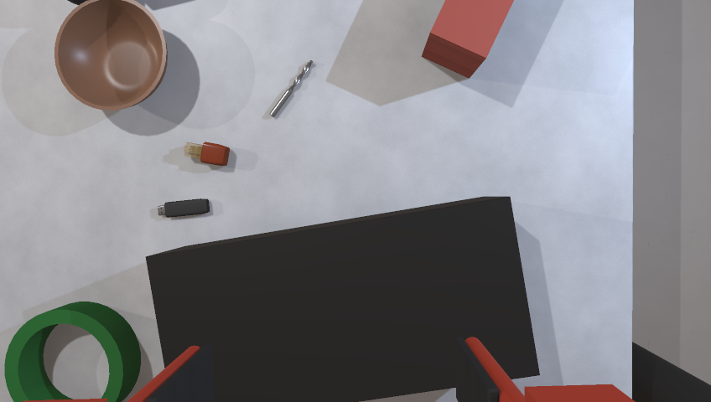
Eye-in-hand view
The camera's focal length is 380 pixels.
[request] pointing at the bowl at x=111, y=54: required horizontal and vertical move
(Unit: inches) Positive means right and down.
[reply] [-8, -7]
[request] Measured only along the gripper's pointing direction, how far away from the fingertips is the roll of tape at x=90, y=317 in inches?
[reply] 8
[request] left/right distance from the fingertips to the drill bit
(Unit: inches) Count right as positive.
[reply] -2
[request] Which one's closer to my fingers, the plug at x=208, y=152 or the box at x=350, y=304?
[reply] box
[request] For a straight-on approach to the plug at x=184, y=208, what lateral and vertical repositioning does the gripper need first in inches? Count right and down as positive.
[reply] [-6, -2]
